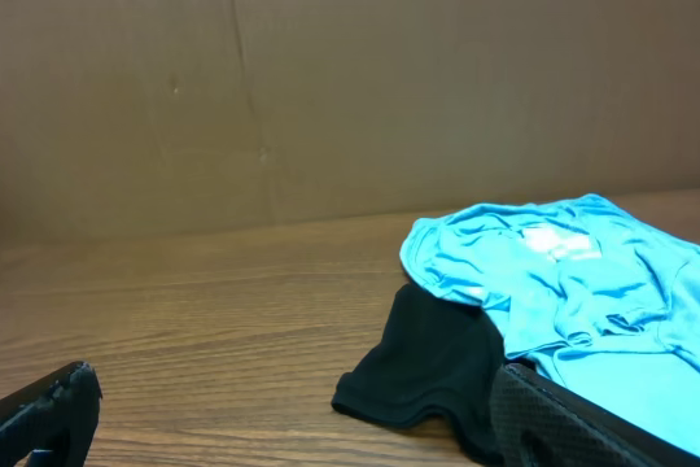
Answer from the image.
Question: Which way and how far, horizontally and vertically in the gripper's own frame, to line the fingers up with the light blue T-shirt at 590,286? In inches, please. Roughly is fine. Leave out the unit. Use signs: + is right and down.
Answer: (10, 5)

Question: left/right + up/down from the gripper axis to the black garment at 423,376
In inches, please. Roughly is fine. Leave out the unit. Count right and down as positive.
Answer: (4, 7)

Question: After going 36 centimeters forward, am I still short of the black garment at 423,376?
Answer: No

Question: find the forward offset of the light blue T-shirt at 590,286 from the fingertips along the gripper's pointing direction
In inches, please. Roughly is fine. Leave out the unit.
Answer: 9

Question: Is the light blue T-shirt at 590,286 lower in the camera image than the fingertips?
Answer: No

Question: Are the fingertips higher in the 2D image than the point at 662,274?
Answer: No

